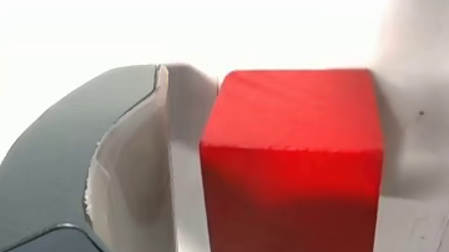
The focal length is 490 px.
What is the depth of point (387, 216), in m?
0.158
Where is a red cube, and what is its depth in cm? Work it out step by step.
Pixel: (292, 137)
Endpoints: (202, 175), (381, 175)
Size in pixels = 381 − 202 = 179 px
Real size ≈ 3.9 cm
Depth = focal length × real size / size in pixels = 490 × 3.9 / 179 = 10.7 cm
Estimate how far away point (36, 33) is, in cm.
15.9
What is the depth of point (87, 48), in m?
0.157
